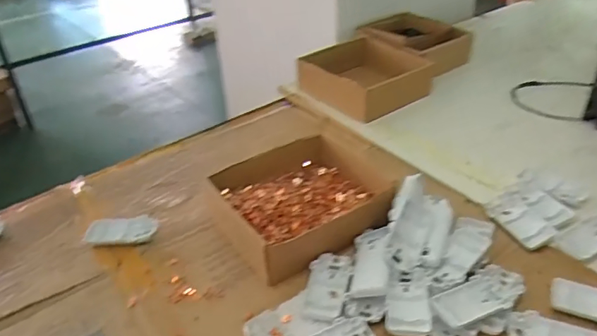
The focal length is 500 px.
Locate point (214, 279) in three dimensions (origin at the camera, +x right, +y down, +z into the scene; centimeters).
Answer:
(-10.4, 13.9, 61.7)

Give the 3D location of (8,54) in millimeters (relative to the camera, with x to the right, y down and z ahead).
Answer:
(-1187, -466, 2033)

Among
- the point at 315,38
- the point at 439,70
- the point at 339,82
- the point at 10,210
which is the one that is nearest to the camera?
the point at 10,210

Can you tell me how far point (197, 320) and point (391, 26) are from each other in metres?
0.842

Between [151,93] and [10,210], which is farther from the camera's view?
[151,93]

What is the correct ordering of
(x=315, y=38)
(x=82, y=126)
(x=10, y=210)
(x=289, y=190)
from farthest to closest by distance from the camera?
(x=82, y=126) > (x=315, y=38) > (x=10, y=210) > (x=289, y=190)

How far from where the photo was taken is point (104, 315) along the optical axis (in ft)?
1.901

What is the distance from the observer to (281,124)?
0.913 metres

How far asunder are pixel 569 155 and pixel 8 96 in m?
2.091

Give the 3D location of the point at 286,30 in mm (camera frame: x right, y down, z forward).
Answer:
(-32, -359, 1301)

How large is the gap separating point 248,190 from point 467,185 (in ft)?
1.085

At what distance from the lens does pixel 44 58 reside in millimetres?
2190

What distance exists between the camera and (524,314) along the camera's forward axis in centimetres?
54.6

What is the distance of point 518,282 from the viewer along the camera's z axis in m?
0.579

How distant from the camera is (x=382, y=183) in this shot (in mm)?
718

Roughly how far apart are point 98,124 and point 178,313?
186.3 cm

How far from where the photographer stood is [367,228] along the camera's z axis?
64.6cm

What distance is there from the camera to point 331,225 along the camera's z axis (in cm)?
62.6

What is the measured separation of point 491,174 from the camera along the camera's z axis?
0.760m

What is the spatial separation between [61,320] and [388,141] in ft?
1.867

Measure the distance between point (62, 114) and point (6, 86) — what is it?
25.0 centimetres

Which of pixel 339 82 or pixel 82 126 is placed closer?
pixel 339 82
